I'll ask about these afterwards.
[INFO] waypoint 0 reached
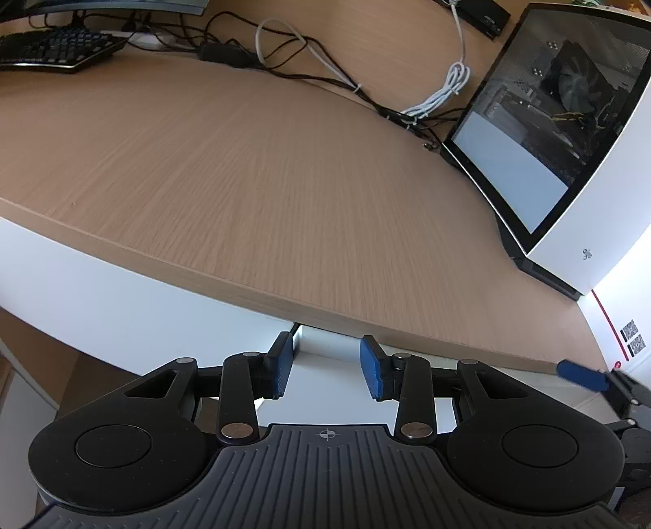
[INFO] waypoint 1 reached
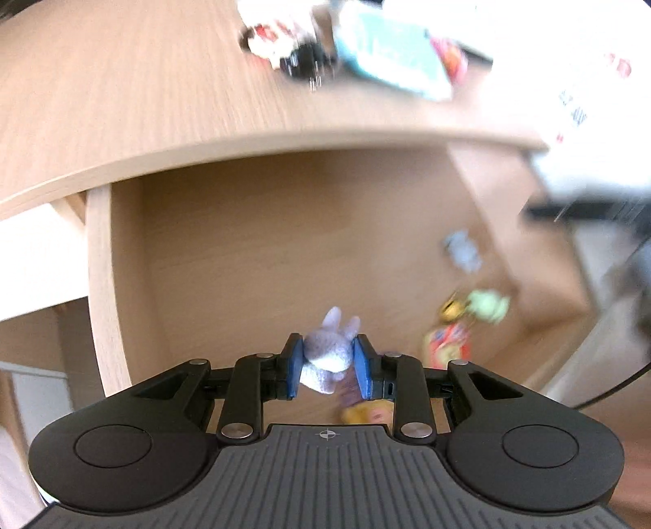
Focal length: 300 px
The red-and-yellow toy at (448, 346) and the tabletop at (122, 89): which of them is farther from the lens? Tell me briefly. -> Probably the red-and-yellow toy.
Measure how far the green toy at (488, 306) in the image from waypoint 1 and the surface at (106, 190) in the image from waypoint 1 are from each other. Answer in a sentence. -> That's roughly 35.2 cm.
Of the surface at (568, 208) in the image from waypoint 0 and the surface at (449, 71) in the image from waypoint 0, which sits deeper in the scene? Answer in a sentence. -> It's the surface at (449, 71) in the image from waypoint 0.
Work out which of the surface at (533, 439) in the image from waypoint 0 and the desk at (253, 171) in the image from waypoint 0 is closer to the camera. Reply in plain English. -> The surface at (533, 439) in the image from waypoint 0, by the look of it.
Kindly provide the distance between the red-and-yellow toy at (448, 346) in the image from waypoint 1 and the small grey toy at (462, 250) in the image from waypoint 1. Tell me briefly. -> Looks like 11.8 cm.
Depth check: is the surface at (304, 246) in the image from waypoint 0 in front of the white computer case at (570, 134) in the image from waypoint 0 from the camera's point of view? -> yes
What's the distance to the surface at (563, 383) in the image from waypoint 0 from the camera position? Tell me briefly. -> 23.6 cm, roughly.
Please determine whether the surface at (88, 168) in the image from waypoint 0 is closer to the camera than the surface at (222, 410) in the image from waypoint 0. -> no
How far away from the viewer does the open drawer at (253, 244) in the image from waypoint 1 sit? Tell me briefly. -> Approximately 25.6 cm.
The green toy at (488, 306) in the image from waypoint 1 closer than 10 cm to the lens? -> no
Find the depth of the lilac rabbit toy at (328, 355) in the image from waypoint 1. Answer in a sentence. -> The lilac rabbit toy at (328, 355) in the image from waypoint 1 sits about 13.2 cm away.
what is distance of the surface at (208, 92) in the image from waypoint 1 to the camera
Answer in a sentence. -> It's roughly 15.2 cm from the lens.
